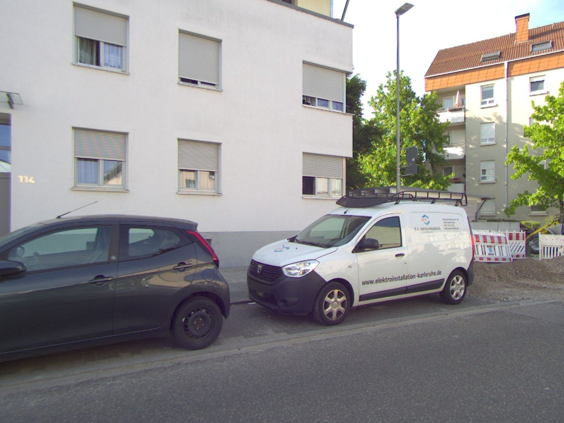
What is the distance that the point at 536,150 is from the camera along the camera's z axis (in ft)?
88.4

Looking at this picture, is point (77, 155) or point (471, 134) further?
point (471, 134)

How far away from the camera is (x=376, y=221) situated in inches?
274

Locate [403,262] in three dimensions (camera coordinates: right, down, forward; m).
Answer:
(1.97, 0.79, 6.13)

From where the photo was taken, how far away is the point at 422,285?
6.44 meters

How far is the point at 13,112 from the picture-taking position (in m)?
8.12

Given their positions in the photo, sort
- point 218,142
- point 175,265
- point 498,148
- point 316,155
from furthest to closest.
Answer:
point 498,148 > point 316,155 > point 218,142 > point 175,265

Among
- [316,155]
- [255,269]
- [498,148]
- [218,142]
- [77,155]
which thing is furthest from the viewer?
[498,148]

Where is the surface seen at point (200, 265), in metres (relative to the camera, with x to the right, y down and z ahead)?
(-0.94, 0.59, 4.38)

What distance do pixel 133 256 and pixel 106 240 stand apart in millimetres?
301

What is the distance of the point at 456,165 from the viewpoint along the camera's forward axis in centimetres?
3105

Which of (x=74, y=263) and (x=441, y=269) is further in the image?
(x=441, y=269)

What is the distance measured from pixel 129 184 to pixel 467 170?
27.1 m

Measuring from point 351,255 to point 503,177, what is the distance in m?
27.4

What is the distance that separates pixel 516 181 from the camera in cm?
2760

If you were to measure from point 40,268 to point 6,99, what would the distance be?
20.3ft

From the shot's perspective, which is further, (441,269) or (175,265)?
(441,269)

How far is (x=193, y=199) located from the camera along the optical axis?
10074 millimetres

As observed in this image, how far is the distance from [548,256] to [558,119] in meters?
14.6

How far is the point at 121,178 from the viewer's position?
929 centimetres

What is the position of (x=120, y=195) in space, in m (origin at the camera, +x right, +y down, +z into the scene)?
(-3.88, -0.37, 9.19)

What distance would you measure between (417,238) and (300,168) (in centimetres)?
610

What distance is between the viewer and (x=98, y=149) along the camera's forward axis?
9.05m
